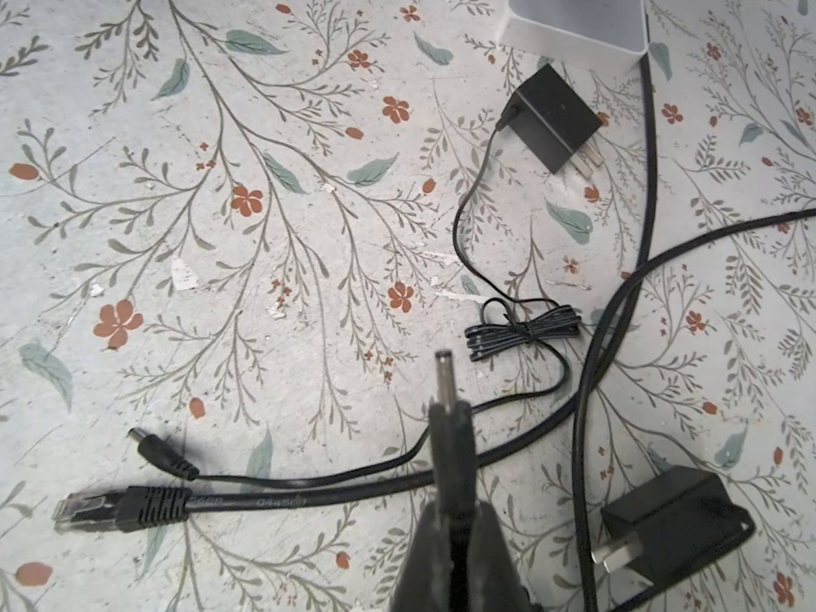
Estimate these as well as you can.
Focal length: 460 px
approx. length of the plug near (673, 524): 6.6 cm
